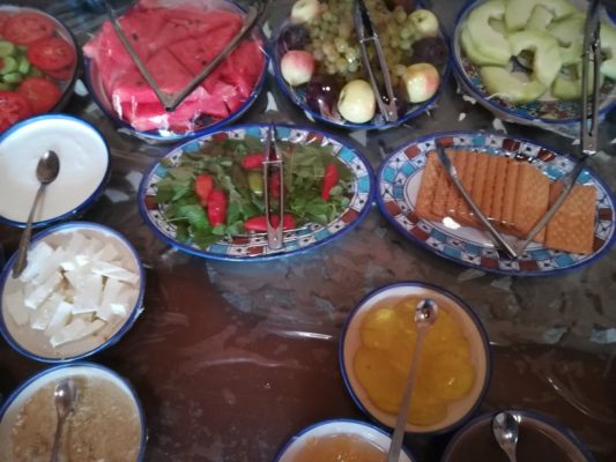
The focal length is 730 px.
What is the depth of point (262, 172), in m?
0.937
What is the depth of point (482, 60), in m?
1.055
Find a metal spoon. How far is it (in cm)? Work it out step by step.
Location: (44, 179)
Edge pixels: (15, 276), (52, 151)
Size in the image = √((52 - 15)² + (276 - 151)²) = 130 px
Real size ≈ 17.1 cm
Distance = focal length · real size / size in the image = 730 · 17.1 / 130 = 96.0 cm
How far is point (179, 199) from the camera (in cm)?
91.9
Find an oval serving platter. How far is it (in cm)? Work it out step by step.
Location: (260, 239)
Edge pixels: (140, 209), (373, 188)
Size in the image = √((373 - 140)² + (209 - 188)²) = 234 px
Real size ≈ 29.3 cm
Distance = focal length · real size / size in the image = 730 · 29.3 / 234 = 91.4 cm
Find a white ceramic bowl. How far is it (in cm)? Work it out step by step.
Location: (454, 312)
Edge pixels: (347, 321), (488, 382)
Size in the image = √((488 - 347)² + (382 - 321)²) = 154 px
Real size ≈ 17.1 cm
Distance = focal length · real size / size in the image = 730 · 17.1 / 154 = 81.1 cm
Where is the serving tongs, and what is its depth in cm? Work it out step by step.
Location: (268, 174)
Edge pixels: (271, 124), (275, 250)
Size in the image = √((275 - 271)² + (250 - 124)²) = 126 px
Real size ≈ 16.3 cm
Distance = focal length · real size / size in the image = 730 · 16.3 / 126 = 94.4 cm
